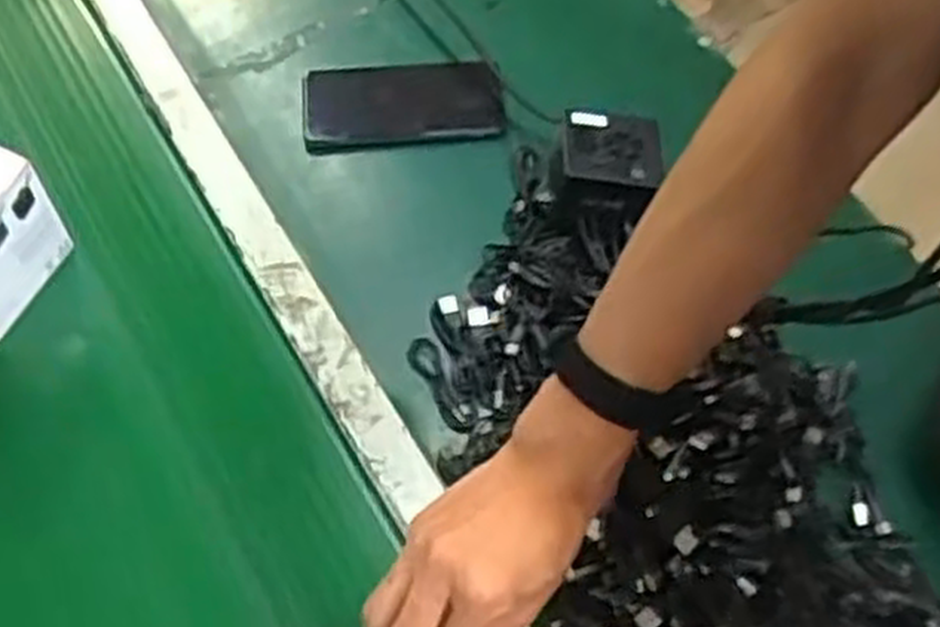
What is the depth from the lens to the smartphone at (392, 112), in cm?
89.6
